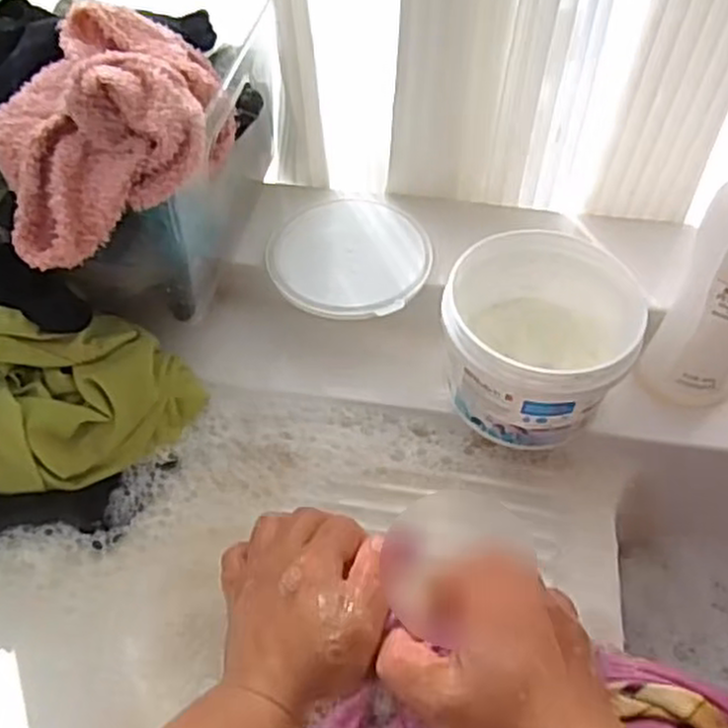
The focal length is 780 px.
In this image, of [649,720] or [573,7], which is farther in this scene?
[573,7]

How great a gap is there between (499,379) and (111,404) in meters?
0.25

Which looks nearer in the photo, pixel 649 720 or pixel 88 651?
pixel 649 720

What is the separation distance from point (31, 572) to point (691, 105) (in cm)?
54.2

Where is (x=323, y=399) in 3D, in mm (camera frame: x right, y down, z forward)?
(-30, 26, 576)

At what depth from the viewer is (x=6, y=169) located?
43.5cm

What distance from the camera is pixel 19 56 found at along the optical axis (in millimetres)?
520

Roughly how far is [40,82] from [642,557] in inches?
22.18

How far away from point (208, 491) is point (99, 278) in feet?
0.54

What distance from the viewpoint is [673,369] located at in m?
0.55

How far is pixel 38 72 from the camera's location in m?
0.51

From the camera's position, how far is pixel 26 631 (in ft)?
1.58

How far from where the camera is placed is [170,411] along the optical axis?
54.3cm

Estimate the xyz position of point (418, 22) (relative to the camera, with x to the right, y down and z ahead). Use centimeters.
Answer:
(3.5, -22.2, 49.3)

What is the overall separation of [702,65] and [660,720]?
0.40 m

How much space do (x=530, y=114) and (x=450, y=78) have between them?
0.232ft

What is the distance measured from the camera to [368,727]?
389 millimetres

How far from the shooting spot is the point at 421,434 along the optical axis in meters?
0.57

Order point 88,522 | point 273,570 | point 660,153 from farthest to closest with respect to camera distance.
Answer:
point 660,153 > point 88,522 > point 273,570

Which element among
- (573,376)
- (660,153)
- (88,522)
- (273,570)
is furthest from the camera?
(660,153)

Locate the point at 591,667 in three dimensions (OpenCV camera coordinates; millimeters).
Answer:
(114, 152, 399)

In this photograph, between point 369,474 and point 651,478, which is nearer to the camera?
point 369,474

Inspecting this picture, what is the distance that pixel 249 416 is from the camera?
0.57m
